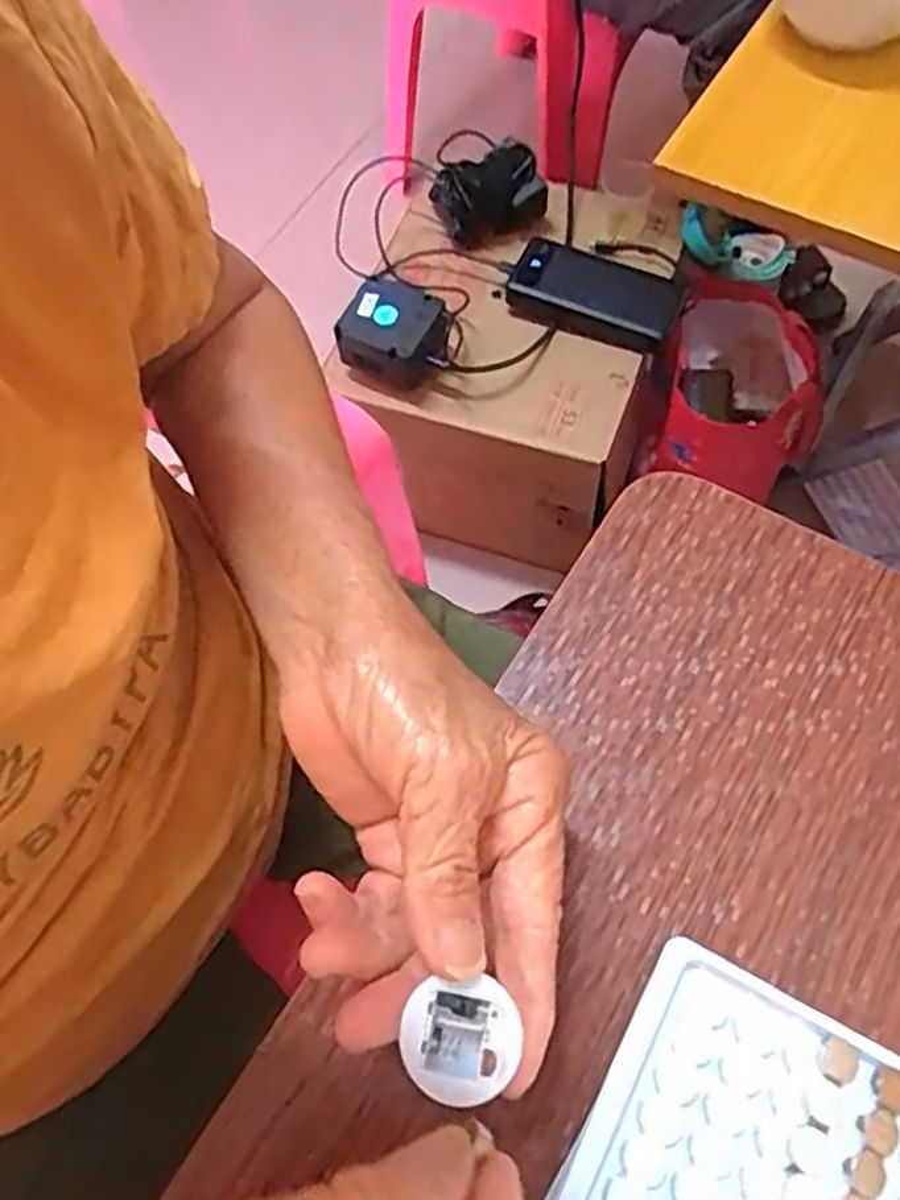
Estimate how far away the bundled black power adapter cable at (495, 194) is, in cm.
81.3
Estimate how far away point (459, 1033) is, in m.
0.229
